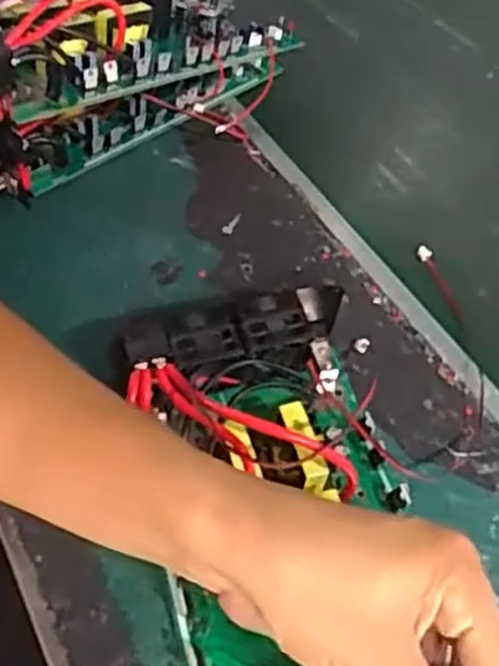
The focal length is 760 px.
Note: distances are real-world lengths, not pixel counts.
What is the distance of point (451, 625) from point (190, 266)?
0.287 m

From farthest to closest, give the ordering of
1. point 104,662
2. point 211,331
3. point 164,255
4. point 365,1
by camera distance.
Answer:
point 365,1
point 164,255
point 211,331
point 104,662

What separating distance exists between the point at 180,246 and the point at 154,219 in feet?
0.105

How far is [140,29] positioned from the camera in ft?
1.703

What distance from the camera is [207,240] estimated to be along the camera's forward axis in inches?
20.73

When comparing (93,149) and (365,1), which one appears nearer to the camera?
(93,149)

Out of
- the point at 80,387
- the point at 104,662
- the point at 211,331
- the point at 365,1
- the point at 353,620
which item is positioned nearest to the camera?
the point at 353,620

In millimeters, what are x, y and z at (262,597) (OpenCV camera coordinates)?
(4, 88, 274)

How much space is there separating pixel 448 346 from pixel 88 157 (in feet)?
0.953

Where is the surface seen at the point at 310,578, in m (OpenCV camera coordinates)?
(0.020, 0.081, 0.269)

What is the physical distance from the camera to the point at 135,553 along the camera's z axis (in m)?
0.316

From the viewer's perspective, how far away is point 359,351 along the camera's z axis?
0.477m

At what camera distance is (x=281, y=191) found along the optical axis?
0.556 meters

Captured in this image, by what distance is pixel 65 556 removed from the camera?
39.9 centimetres

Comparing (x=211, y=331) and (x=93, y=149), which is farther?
(x=93, y=149)

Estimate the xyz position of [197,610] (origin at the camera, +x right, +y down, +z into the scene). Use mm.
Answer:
(-25, 128, 377)

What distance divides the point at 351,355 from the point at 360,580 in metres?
0.223

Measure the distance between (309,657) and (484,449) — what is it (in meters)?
0.213

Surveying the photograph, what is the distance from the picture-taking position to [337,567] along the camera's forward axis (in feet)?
0.886

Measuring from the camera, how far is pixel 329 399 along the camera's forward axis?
0.447 m

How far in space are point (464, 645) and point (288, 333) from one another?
0.189 metres

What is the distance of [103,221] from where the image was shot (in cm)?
52.8

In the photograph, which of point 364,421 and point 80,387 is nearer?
point 80,387
